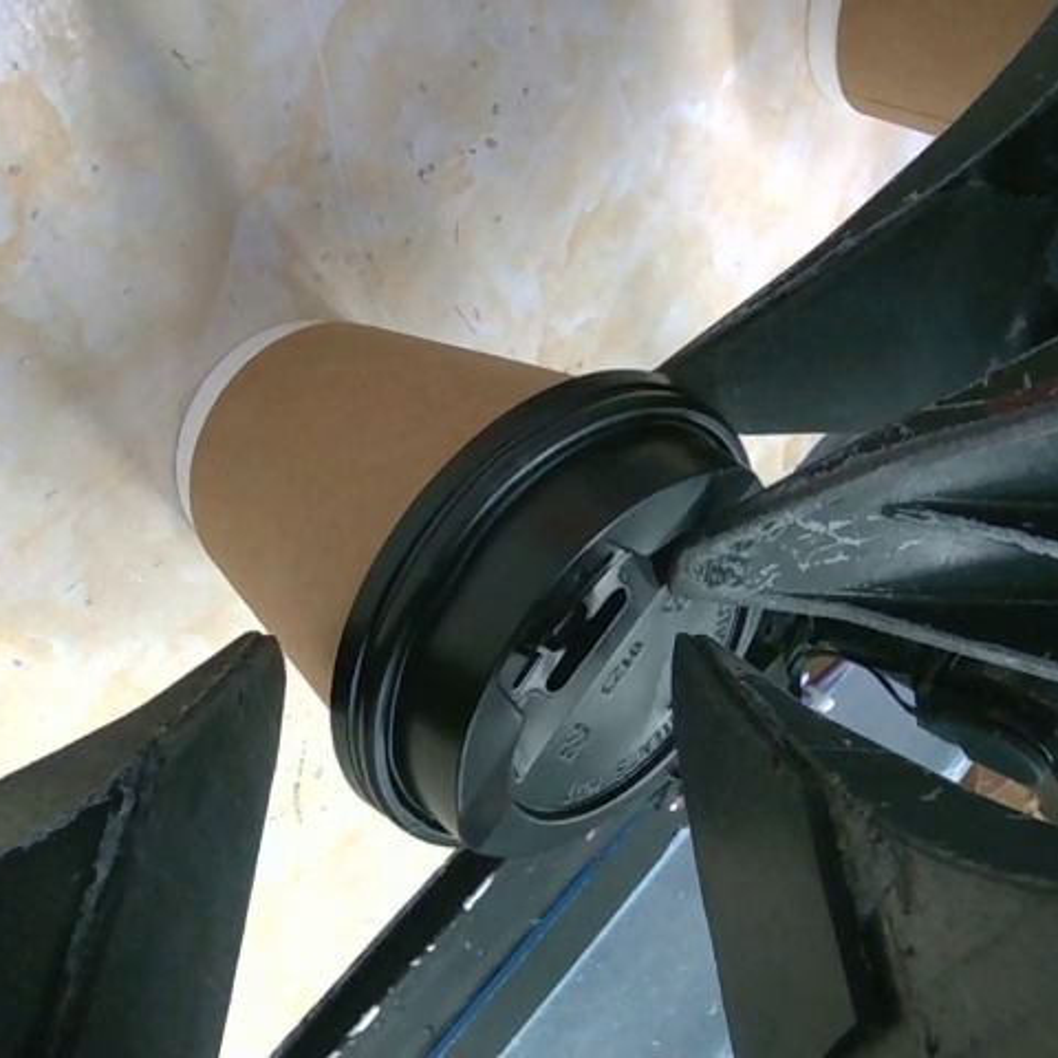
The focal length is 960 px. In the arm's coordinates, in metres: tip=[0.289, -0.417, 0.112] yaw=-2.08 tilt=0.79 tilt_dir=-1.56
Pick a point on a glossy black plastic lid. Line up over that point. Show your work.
Glossy black plastic lid: pixel (560, 640)
Going straight down, the gripper lands at: (474, 653)
Error right in the image ≈ 0.007 m
Error up in the image ≈ 0.005 m
Image right, in the arm's axes = (cos(yaw), sin(yaw)) = (cos(-2.08), sin(-2.08)) = (-0.487, -0.873)
Image up, in the arm's axes = (-sin(yaw), cos(yaw)) = (0.873, -0.487)
Move = error right · image right + error up · image up = 0.007 · (-0.487, -0.873) + 0.005 · (0.873, -0.487) = (0.001, -0.009) m
Goal = tip + move = (0.289, -0.417) + (0.001, -0.009) = (0.290, -0.426) m
Length of the move = √(0.001² + (-0.009)²) = 0.009 m
Lined up before moving (within 0.02 m)? 0.009 < 0.02, so yes
